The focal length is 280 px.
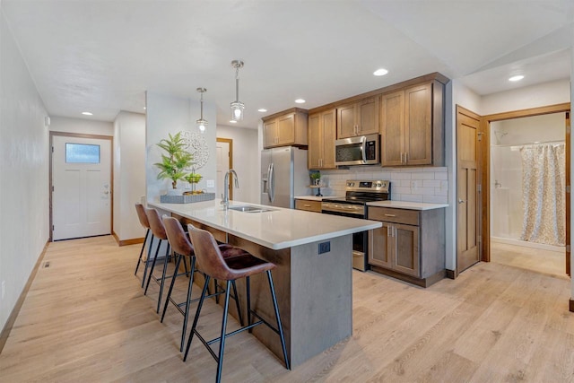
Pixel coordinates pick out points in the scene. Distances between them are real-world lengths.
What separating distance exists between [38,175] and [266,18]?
3.63 m

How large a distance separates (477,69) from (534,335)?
2.55 metres

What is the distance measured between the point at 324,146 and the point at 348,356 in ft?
10.5

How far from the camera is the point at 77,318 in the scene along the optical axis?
238 cm

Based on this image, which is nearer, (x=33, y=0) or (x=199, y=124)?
(x=33, y=0)

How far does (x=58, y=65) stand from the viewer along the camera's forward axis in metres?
2.95

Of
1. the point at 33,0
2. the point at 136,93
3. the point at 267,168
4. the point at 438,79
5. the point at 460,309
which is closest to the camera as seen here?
the point at 33,0

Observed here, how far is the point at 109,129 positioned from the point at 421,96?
5.65 metres

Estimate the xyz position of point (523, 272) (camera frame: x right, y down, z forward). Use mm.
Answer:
(2921, 998, 3502)

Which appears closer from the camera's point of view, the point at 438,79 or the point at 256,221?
the point at 256,221

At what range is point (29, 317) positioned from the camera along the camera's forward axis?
2.39 metres

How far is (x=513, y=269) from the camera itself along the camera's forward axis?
3.60 m

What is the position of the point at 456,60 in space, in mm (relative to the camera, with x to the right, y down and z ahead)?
(1689, -1302, 2816)

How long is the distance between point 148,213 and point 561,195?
226 inches

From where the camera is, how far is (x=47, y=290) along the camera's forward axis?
9.77ft

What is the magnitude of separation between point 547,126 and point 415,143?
116 inches

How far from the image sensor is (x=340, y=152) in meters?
4.23

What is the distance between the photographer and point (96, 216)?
559cm

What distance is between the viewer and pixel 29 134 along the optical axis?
9.91 ft

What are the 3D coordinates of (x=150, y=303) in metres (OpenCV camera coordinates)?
(-1.28, 1.05, 2.66)

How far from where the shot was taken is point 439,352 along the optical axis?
1.91 m

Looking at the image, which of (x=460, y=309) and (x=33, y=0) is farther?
(x=460, y=309)

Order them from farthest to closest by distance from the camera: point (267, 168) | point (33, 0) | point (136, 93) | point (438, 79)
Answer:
point (267, 168) > point (136, 93) > point (438, 79) > point (33, 0)
